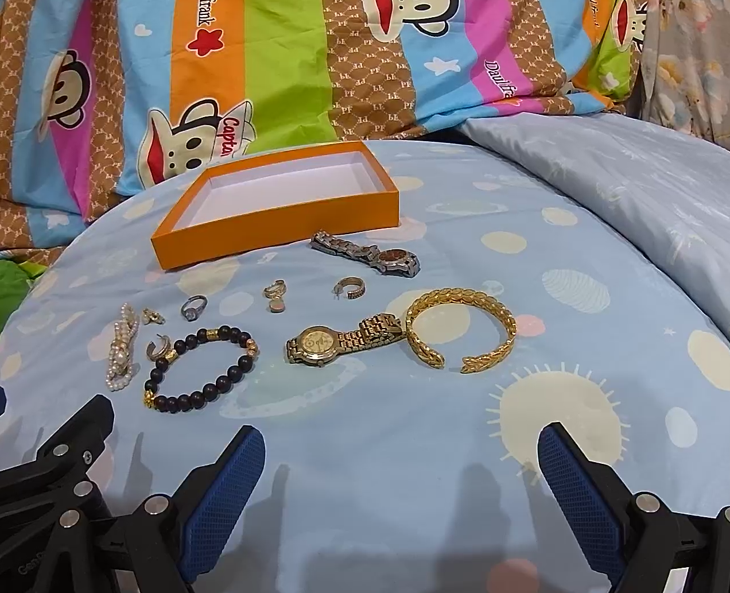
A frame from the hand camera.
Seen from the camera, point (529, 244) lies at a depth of 25 centimetres.
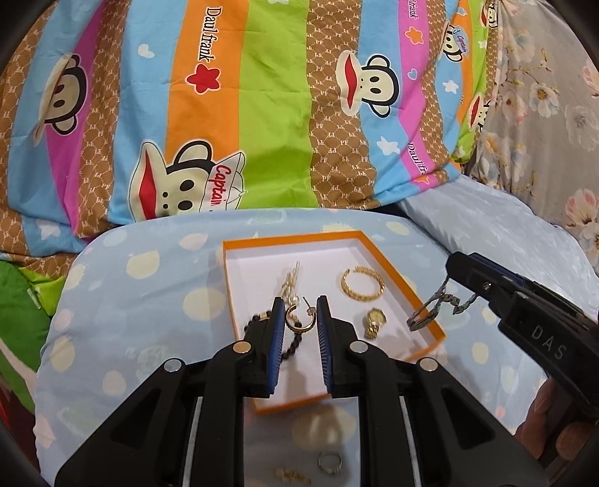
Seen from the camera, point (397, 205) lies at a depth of 50 centimetres.
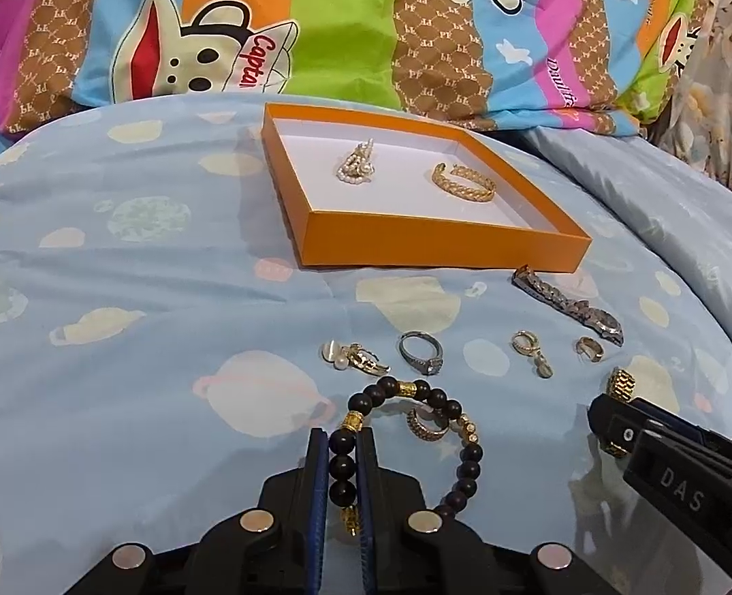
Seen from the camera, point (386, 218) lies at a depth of 21 centimetres.
